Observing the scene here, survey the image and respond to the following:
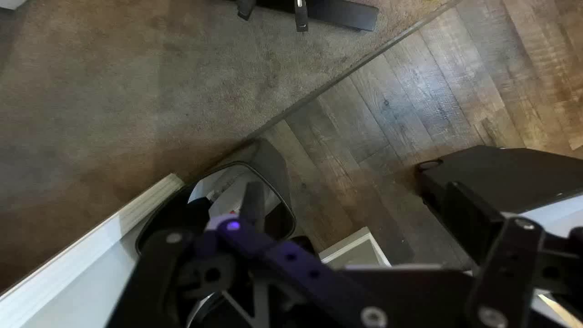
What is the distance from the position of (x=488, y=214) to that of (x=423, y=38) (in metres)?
1.31

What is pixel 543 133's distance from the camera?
134.1 cm

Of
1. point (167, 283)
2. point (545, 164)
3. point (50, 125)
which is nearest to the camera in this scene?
point (167, 283)

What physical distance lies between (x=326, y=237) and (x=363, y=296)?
1.45m

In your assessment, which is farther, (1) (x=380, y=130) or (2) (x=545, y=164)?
(1) (x=380, y=130)

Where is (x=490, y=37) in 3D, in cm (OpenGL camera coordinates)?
(73.8, 48.0, -125.6)

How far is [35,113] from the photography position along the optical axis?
1339mm

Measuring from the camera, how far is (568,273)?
4.39 inches

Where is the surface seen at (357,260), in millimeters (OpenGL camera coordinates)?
(248, -372, -1294)

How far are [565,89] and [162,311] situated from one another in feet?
5.45

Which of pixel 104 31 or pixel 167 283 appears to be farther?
pixel 104 31

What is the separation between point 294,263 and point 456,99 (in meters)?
1.41

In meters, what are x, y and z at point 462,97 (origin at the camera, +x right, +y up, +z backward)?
(0.664, 0.266, -1.315)

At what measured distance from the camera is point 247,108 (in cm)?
133.1

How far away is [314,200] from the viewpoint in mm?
1443

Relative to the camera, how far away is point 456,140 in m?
1.36

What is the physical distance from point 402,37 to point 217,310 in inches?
44.29

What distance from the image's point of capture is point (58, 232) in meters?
1.48

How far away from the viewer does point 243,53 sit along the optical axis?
128.0cm

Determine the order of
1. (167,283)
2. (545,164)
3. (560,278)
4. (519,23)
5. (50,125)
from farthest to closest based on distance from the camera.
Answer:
(50,125) > (519,23) > (545,164) > (560,278) > (167,283)

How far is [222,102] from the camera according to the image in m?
1.33

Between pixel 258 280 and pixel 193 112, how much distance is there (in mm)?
1324

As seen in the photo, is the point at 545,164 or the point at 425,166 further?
the point at 425,166
